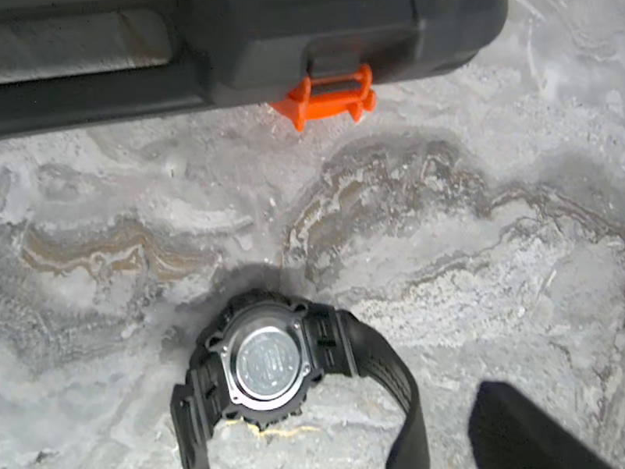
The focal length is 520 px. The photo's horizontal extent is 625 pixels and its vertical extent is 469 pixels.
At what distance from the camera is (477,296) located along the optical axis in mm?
305

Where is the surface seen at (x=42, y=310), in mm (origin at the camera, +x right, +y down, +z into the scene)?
(-116, 30, 219)

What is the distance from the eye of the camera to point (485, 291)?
0.306 m

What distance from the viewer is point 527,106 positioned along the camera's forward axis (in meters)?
0.307

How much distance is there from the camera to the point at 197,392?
218mm

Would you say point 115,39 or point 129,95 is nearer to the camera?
point 129,95

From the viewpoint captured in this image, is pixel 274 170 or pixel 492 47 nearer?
pixel 274 170

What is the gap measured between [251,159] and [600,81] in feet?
0.706

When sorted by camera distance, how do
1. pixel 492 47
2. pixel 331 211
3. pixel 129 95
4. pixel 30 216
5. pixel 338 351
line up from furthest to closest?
pixel 492 47
pixel 331 211
pixel 338 351
pixel 30 216
pixel 129 95

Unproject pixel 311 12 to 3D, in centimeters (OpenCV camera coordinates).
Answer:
(0.0, -7.1, 17.2)

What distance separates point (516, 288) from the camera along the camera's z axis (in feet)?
1.029

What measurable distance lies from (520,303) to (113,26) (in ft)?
0.820

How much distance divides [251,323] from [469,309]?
12.5 cm

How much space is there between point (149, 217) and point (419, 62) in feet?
0.428

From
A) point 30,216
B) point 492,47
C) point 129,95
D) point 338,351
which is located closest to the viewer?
point 129,95

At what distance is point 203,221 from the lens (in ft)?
0.794

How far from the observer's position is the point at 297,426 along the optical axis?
27.1 cm

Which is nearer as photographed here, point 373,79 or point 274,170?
point 373,79

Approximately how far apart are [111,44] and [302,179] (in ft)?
0.356

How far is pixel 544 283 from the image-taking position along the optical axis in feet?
1.052

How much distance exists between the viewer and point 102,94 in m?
0.172

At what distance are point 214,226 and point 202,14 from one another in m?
0.104

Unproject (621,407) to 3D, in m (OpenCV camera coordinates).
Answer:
(0.165, 0.083, 0.347)
